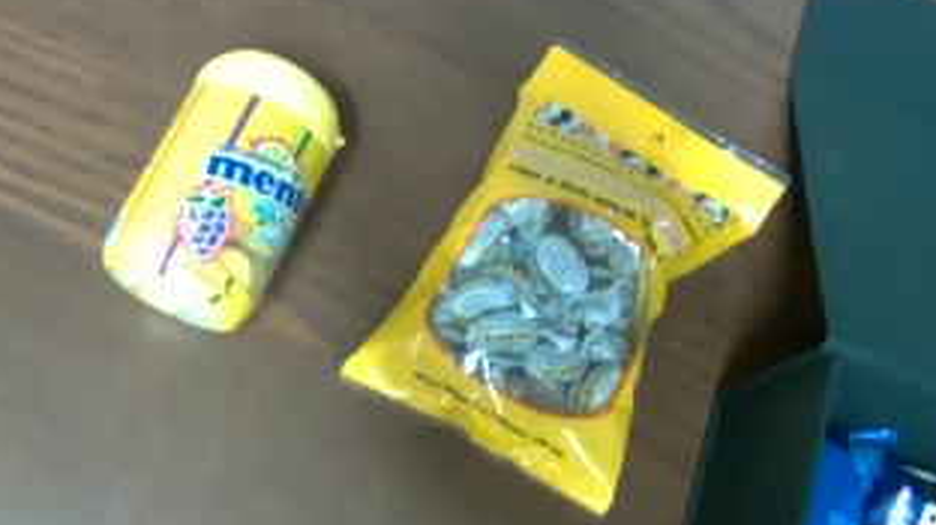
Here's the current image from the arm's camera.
Quick check: width of the small yellow can seen at <226, 184>?
Answer: 5.3 centimetres.
Work out which of the yellow snack packet seen at <619, 193> and the small yellow can seen at <226, 184> is closer to the camera.
Answer: The small yellow can.
Between the small yellow can seen at <226, 184> and the yellow snack packet seen at <619, 193>, how far is it?
Answer: 15.2 centimetres.
Please, the length of the small yellow can seen at <226, 184>?
Answer: 9.6 centimetres.
